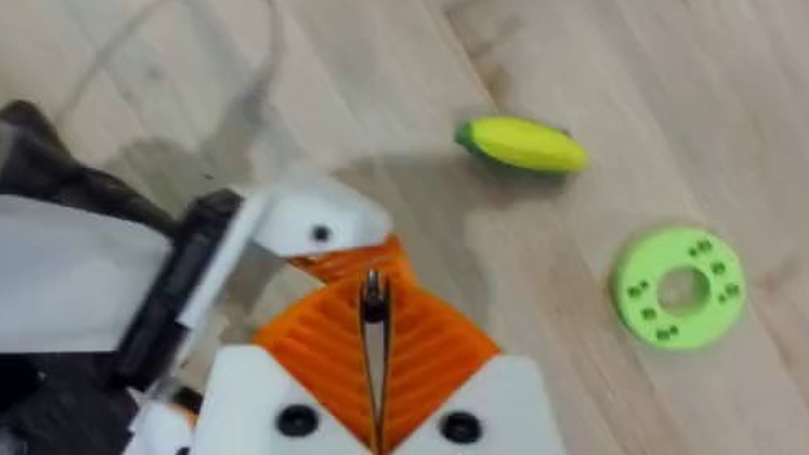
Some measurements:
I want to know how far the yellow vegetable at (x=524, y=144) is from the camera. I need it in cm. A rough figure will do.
about 41 cm
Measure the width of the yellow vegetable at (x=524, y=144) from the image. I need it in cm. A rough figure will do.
about 4 cm
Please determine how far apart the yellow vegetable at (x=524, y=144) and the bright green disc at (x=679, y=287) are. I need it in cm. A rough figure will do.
about 17 cm
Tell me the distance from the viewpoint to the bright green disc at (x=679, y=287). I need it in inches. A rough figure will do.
about 18 in
